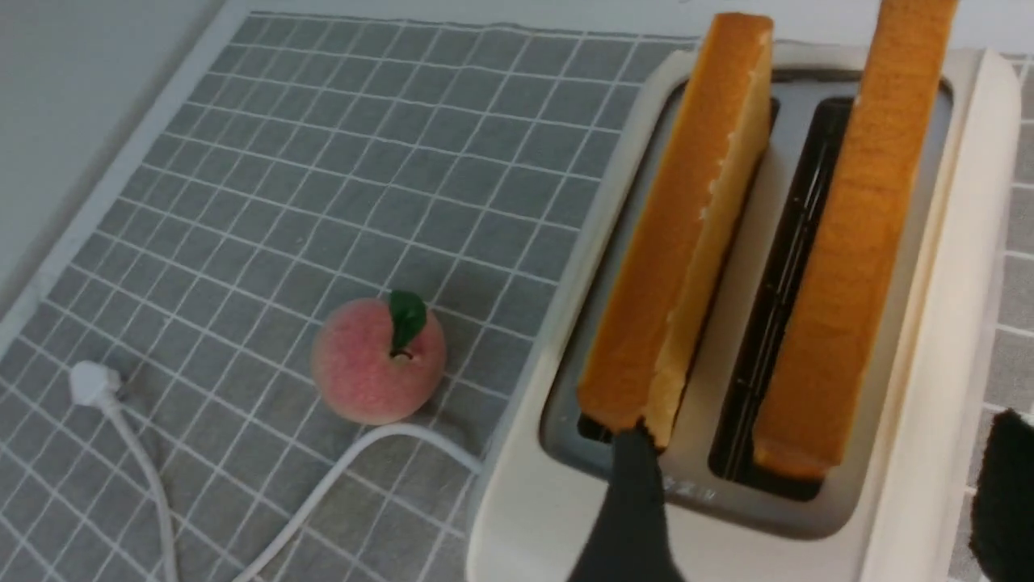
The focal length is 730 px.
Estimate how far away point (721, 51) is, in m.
0.199
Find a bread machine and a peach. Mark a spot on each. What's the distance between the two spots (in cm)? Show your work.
Bread machine: pixel (532, 517), depth: about 21.7 cm
Peach: pixel (378, 359), depth: about 42.2 cm
Gap across the image: about 9.4 cm
Depth gap = 42.2 - 21.7 = 20.5 cm
Distance = sqrt(gap across the image^2 + depth gap^2) = sqrt(9.4^2 + 20.5^2) = 22.6 cm
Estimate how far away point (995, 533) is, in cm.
10.4
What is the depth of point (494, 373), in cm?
45.4
